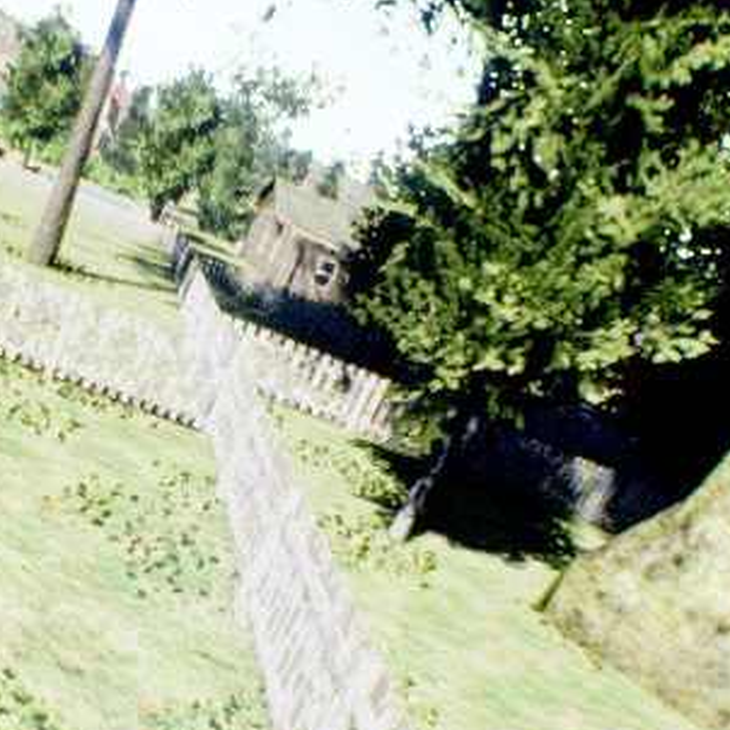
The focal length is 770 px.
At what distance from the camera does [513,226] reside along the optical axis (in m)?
9.43

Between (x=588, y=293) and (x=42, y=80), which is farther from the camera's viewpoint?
(x=42, y=80)

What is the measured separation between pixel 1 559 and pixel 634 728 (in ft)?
22.5

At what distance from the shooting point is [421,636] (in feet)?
27.0

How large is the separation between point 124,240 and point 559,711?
1172 inches

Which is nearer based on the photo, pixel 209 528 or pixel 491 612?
pixel 209 528

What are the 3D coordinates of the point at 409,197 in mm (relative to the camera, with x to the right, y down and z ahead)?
(431, -1968, 9940)

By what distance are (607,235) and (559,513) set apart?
9891 millimetres

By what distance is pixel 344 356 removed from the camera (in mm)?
28236

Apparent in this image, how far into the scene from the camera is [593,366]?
8946 millimetres

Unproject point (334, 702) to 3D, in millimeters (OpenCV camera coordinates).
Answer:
(-188, 1996, 4412)

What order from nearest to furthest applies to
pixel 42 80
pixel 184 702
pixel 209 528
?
pixel 184 702 < pixel 209 528 < pixel 42 80

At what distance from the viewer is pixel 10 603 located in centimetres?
523

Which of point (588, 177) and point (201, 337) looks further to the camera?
point (201, 337)

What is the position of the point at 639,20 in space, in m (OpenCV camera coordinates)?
(2.82, -3.65, 9.68)

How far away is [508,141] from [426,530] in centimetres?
569

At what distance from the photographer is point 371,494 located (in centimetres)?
1241

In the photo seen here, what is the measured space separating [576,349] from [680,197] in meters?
1.80

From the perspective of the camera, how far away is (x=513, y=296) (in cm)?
887

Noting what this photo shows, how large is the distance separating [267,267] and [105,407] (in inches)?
1399

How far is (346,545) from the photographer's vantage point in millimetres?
9665

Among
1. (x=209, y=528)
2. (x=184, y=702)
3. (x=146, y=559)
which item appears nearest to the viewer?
(x=184, y=702)

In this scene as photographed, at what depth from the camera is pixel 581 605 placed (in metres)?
10.3
